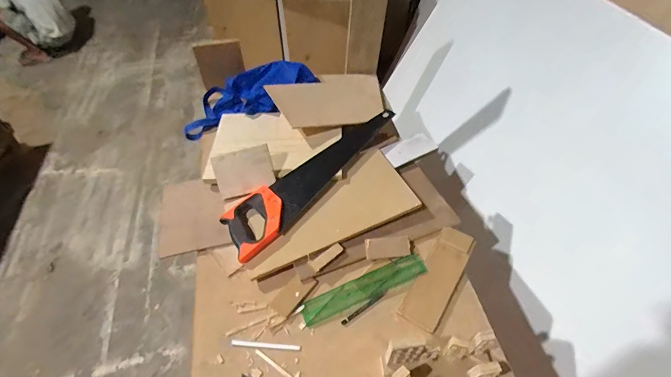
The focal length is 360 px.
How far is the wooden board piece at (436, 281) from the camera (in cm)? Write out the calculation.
Edge pixels: (464, 233), (413, 324)
Physical size: about 20.7 cm
Apparent size = sqrt((464 - 413)^2 + (324 - 233)^2) = 104 px
Distance from the camera = focal length * physical size / apparent size = 360 * 20.7 / 104 = 71.7 cm
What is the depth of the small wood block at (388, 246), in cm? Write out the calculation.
Edge pixels: (365, 250), (411, 245)
Physical size: about 9.7 cm
Apparent size = sqrt((411 - 365)^2 + (250 - 245)^2) = 46 px
Distance from the camera = focal length * physical size / apparent size = 360 * 9.7 / 46 = 75.9 cm
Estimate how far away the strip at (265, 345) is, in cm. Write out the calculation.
Edge pixels: (230, 342), (300, 348)
Physical size: about 12.7 cm
Apparent size = sqrt((300 - 230)^2 + (348 - 342)^2) = 70 px
Distance from the camera = focal length * physical size / apparent size = 360 * 12.7 / 70 = 65.3 cm
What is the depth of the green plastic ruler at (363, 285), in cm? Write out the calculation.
Edge pixels: (302, 317), (423, 262)
Physical size: about 26.2 cm
Apparent size = sqrt((423 - 302)^2 + (317 - 262)^2) = 133 px
Distance from the camera = focal length * physical size / apparent size = 360 * 26.2 / 133 = 70.9 cm
